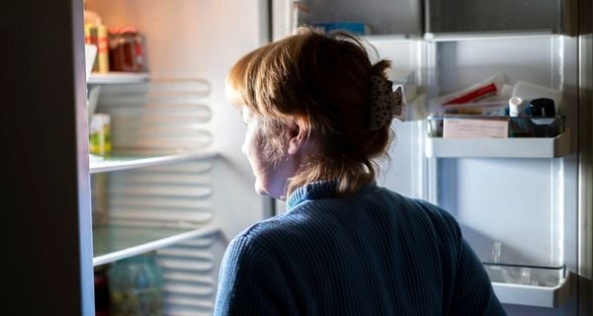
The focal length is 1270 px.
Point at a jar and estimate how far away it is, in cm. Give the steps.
Pixel: (126, 49)
Endpoints: (122, 28), (129, 71)
Span in pixels = sqrt((129 - 122)^2 + (71 - 28)^2) = 44 px
True span ≈ 8.4 cm
Depth = focal length * true span / span in pixels = 1270 * 8.4 / 44 = 242.5 cm
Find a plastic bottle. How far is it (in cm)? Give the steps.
Pixel: (519, 118)
Endpoints: (514, 97), (522, 136)
Span in pixels = sqrt((522 - 514)^2 + (136 - 97)^2) = 40 px
True span ≈ 6.6 cm
Depth = focal length * true span / span in pixels = 1270 * 6.6 / 40 = 209.6 cm
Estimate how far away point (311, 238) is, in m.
1.691
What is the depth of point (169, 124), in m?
2.441
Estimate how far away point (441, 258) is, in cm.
186.5
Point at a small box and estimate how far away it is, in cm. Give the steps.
Pixel: (475, 128)
Endpoints: (443, 127), (508, 128)
Span in pixels = sqrt((508 - 443)^2 + (128 - 127)^2) = 65 px
True span ≈ 10.8 cm
Depth = focal length * true span / span in pixels = 1270 * 10.8 / 65 = 211.0 cm
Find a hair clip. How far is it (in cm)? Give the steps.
Pixel: (384, 103)
Endpoints: (383, 78), (385, 124)
Span in pixels = sqrt((385 - 383)^2 + (124 - 78)^2) = 46 px
True span ≈ 6.5 cm
Depth = focal length * true span / span in pixels = 1270 * 6.5 / 46 = 179.5 cm
